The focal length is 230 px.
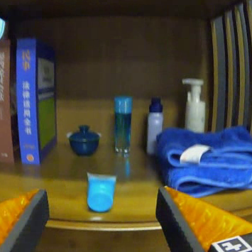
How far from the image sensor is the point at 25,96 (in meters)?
0.399

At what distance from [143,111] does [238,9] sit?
353mm

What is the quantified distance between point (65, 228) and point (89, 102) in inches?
15.10

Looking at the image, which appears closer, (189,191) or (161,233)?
(161,233)

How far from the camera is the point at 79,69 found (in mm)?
542

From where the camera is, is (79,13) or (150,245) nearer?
(150,245)

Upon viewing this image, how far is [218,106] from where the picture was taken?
53.0 cm

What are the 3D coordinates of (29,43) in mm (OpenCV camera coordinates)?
(-176, -172, 373)

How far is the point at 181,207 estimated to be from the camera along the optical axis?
0.125m

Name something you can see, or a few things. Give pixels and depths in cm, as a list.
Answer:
- blue tube (101,192): 28.1 cm
- folded towel (216,160): 30.3 cm
- countertop (63,192): 31.6 cm

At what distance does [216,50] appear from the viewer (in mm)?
510

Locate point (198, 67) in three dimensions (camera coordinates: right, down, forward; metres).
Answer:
(0.184, -0.163, 0.545)

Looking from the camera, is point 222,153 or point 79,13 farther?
point 79,13

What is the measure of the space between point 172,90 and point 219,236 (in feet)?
1.641

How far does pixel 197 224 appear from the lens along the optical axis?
0.103 m

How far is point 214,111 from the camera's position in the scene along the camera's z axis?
0.530 meters

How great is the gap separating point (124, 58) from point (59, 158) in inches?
12.03

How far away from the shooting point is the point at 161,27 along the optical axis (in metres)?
0.523
